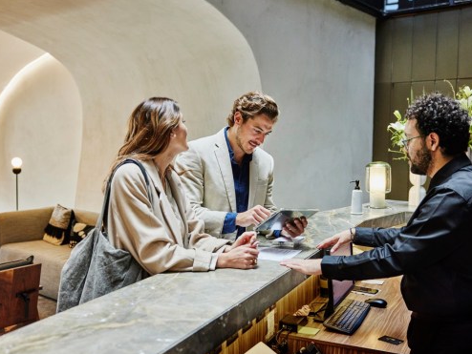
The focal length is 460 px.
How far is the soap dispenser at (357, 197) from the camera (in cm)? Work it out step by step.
Endpoints: (358, 179), (356, 214)
Actual size ≈ 26.1 cm
Apparent size = √((358 - 356)² + (214 - 179)²) = 35 px
Depth = focal length · actual size / apparent size = 460 · 26.1 / 35 = 343.0 cm
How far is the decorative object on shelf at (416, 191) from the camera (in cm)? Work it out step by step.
Endpoints: (415, 174), (414, 208)
Actual size ≈ 31.6 cm
Apparent size = √((415 - 414)² + (208 - 174)²) = 34 px
Depth = focal length · actual size / apparent size = 460 · 31.6 / 34 = 427.5 cm
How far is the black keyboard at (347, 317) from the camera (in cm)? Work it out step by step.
Endpoints: (362, 301), (334, 332)
Actual size ≈ 18.4 cm
Apparent size = √((362 - 334)² + (332 - 301)²) = 42 px
Depth = focal length · actual size / apparent size = 460 · 18.4 / 42 = 201.5 cm
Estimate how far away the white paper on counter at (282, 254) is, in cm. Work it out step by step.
Endpoints: (258, 249), (299, 253)
Actual size ≈ 17.6 cm
Apparent size = √((299 - 258)² + (253 - 249)²) = 41 px
Depth = focal length · actual size / apparent size = 460 · 17.6 / 41 = 197.5 cm
